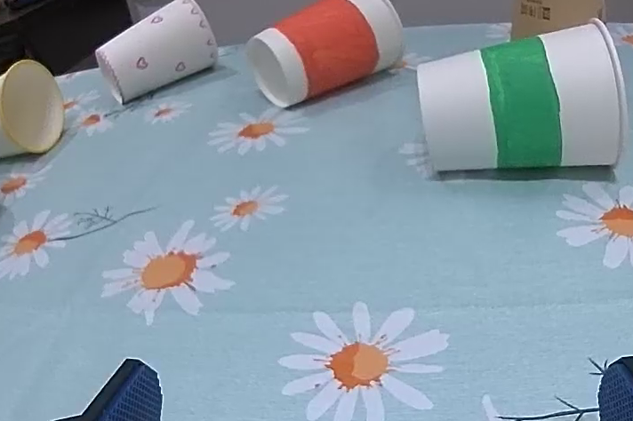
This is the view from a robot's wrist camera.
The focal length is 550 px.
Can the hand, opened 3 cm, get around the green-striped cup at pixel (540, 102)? no
